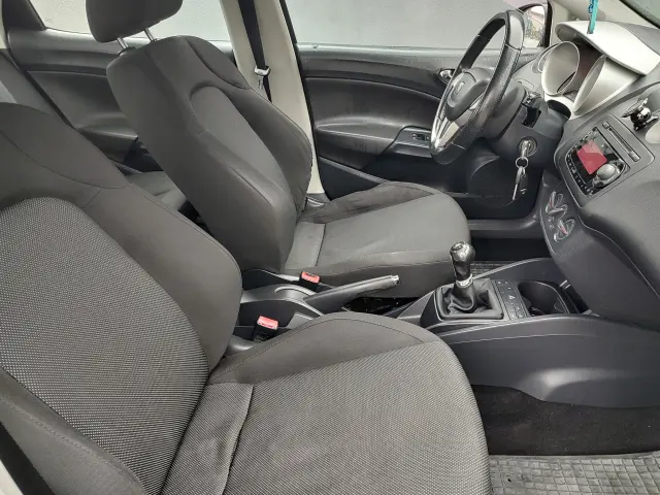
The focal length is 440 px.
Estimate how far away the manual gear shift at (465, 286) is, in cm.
86.8
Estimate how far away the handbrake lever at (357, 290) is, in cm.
88.4
